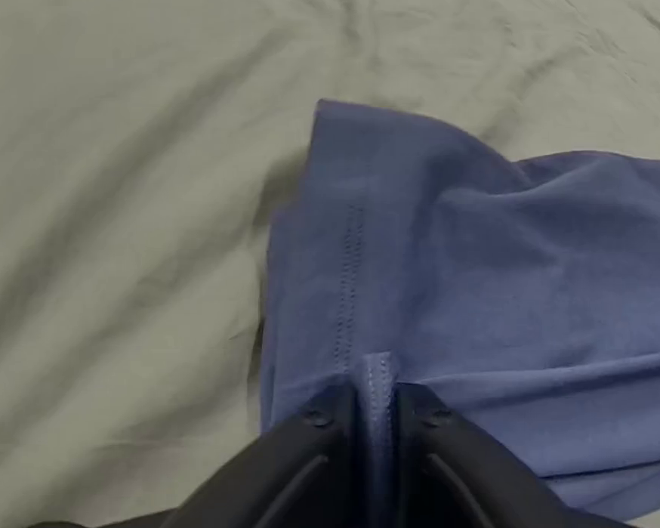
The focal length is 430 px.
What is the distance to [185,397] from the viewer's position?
4.97 inches

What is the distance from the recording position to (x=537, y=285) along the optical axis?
0.159 metres

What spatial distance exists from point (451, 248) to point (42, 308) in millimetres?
154

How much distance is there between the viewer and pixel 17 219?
14.9 centimetres

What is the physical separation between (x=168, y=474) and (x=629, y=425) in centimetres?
15.8

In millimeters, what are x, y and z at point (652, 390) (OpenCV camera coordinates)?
(126, 56, 135)

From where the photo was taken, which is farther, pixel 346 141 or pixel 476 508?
pixel 346 141

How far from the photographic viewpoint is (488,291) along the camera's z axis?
0.156 m

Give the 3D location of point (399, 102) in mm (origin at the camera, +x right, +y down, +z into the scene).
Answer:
(34, -81, 202)

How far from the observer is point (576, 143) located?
0.199 metres

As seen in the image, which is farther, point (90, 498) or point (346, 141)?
point (346, 141)

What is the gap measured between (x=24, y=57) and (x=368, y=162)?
234 mm

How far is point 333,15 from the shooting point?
248 millimetres

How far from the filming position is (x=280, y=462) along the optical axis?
0.085 m

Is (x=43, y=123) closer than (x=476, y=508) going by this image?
No

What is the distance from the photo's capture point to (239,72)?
0.207 m

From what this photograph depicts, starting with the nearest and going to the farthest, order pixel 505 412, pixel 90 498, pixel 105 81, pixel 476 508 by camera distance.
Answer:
1. pixel 476 508
2. pixel 90 498
3. pixel 505 412
4. pixel 105 81

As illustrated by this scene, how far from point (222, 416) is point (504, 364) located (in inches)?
3.79

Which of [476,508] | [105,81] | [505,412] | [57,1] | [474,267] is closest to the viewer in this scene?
[476,508]

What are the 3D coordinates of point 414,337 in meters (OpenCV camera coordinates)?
(0.028, 0.025, 0.142)

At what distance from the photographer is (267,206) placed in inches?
6.42

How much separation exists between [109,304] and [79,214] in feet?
0.142

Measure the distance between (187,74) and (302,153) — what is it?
0.086 metres
